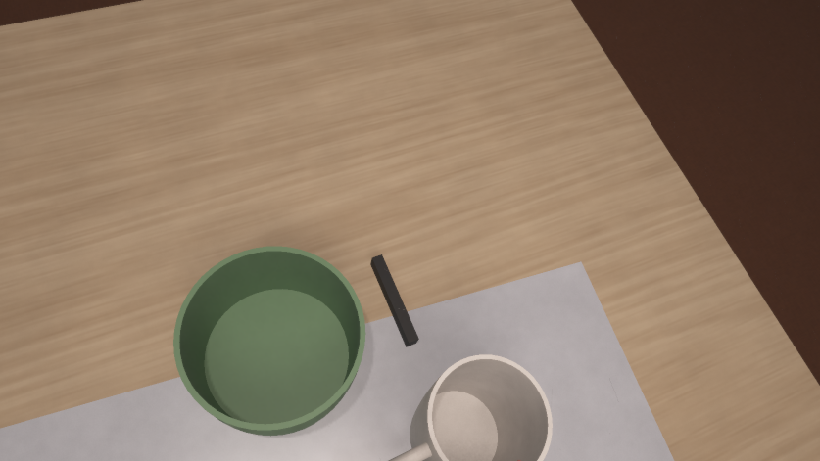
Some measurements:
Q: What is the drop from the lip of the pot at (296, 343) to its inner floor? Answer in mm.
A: 78 mm.
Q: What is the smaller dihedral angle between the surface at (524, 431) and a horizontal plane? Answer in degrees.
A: 88°.
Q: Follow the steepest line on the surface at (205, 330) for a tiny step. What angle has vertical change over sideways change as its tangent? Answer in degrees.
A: 84°.
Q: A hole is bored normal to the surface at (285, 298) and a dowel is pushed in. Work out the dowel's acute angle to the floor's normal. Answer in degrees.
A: 0°.
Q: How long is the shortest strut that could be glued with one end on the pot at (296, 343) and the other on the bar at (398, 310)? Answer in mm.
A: 41 mm.
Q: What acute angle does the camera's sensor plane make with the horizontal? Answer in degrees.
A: 26°.
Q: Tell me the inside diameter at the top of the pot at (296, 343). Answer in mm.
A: 129 mm.
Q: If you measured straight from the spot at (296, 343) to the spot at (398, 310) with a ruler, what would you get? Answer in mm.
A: 92 mm.
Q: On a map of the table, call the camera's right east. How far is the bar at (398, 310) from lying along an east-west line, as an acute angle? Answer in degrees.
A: 66°.
